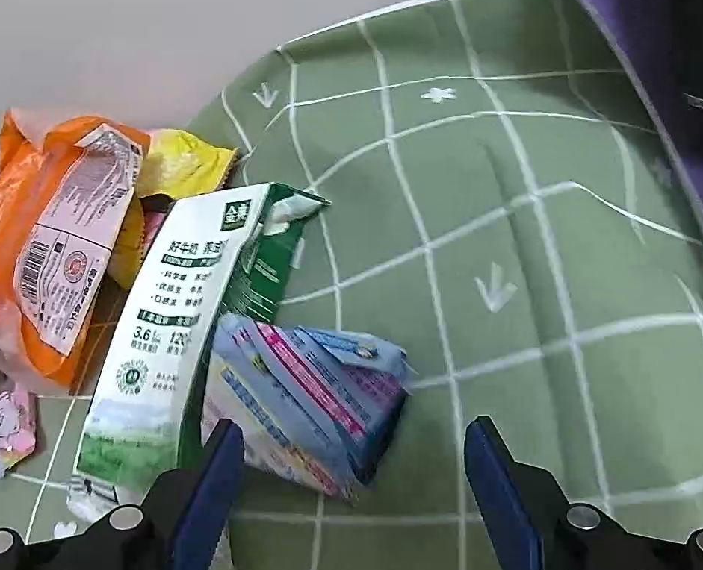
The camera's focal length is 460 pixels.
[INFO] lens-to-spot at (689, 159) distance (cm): 14.0
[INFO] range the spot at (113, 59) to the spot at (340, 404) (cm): 27.3
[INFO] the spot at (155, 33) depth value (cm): 24.6
